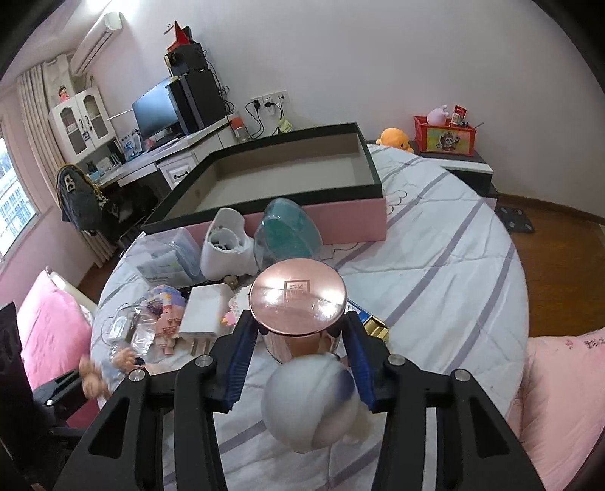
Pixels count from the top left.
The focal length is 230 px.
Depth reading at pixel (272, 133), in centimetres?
135.9
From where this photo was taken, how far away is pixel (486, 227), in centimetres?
18.6
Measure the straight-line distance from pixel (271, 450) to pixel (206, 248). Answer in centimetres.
16.1
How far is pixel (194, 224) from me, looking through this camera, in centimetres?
22.8
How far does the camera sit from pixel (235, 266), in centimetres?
19.8
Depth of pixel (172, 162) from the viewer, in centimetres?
106.8
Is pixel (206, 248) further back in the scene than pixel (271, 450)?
Yes.
